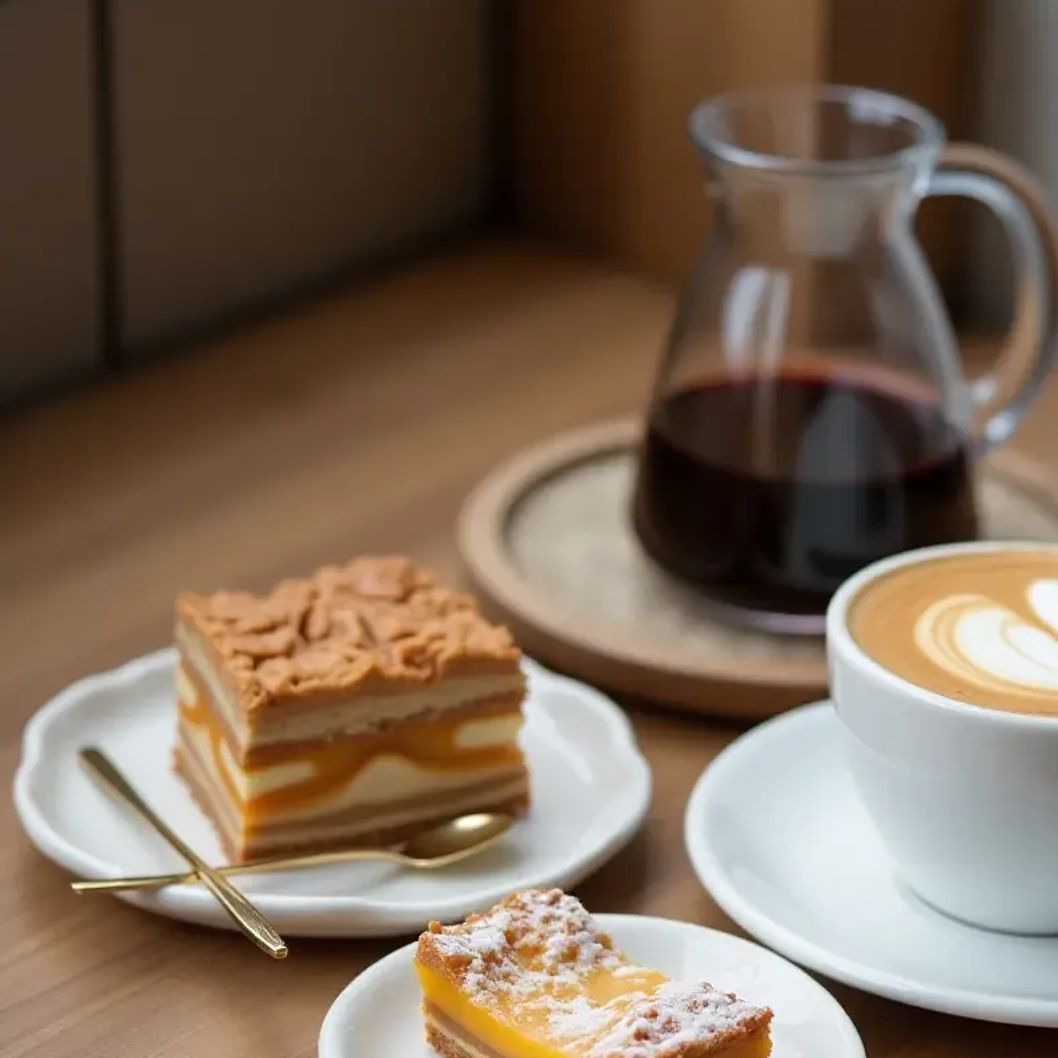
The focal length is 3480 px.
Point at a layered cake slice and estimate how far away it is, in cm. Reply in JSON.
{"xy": [590, 1033], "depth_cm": 76.6}
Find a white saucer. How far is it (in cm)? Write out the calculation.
Pixel: (343, 896)
Edge pixels: (14, 798), (640, 819)
Span in the image = √((640 − 14)² + (819 − 798)²) = 626 px
Actual span ≈ 15.8 cm
Depth = focal length × actual span ÷ span in the image = 3480 × 15.8 ÷ 626 = 87.8 cm
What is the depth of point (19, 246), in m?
1.113
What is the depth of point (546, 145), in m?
1.286
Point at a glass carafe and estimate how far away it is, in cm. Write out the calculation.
Pixel: (826, 354)
Edge pixels: (756, 622), (893, 98)
Span in the image = √((893 − 756)² + (622 − 98)²) = 542 px
Actual span ≈ 15.0 cm
Depth = focal length × actual span ÷ span in the image = 3480 × 15.0 ÷ 542 = 96.3 cm
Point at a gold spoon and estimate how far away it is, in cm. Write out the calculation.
Pixel: (409, 853)
Edge pixels: (75, 889), (508, 828)
Span in the image = √((508 − 75)² + (889 − 828)²) = 437 px
Actual span ≈ 10.8 cm
Depth = focal length × actual span ÷ span in the image = 3480 × 10.8 ÷ 437 = 86.0 cm
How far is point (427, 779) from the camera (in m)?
0.872
